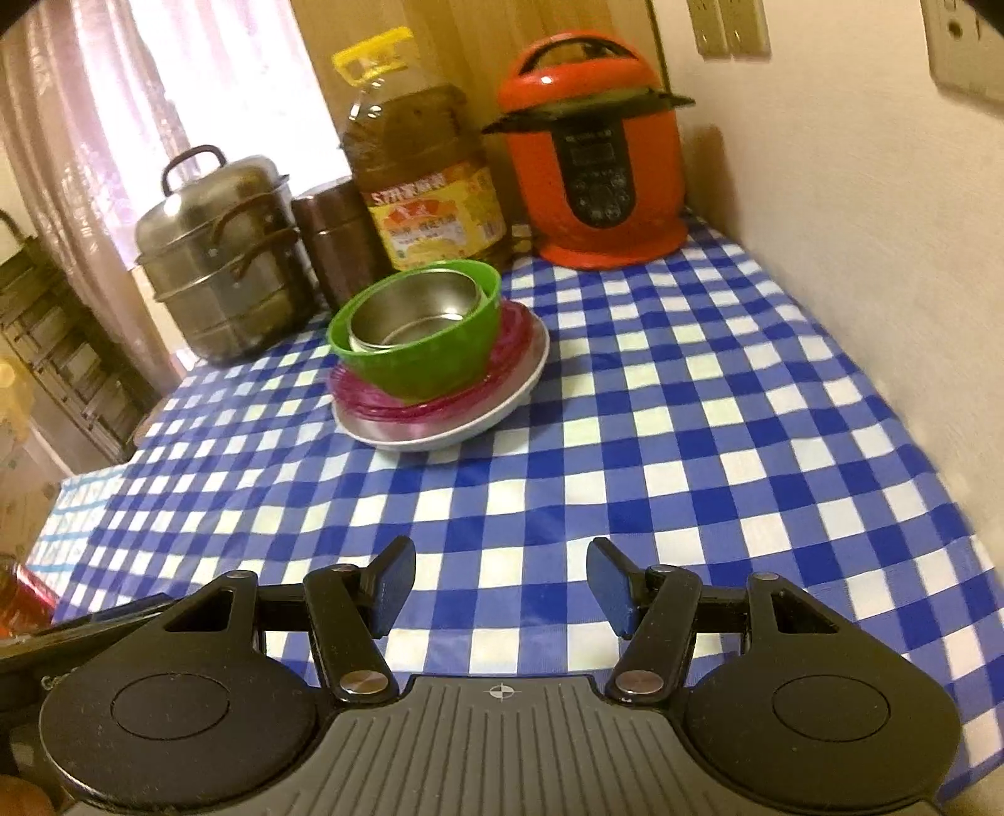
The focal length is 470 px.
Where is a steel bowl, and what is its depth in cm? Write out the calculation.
Position in the image: (416, 307)
Endpoints: (349, 325), (480, 289)
Span in the image = √((480 - 349)² + (325 - 289)²) = 136 px
True span ≈ 11.7 cm
Distance from the camera = focal length · true span / span in the image = 470 · 11.7 / 136 = 40.4 cm
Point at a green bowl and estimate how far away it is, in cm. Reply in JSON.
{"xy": [447, 361], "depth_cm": 34.2}
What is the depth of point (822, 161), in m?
0.28
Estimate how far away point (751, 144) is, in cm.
39.2
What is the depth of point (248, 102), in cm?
112.5
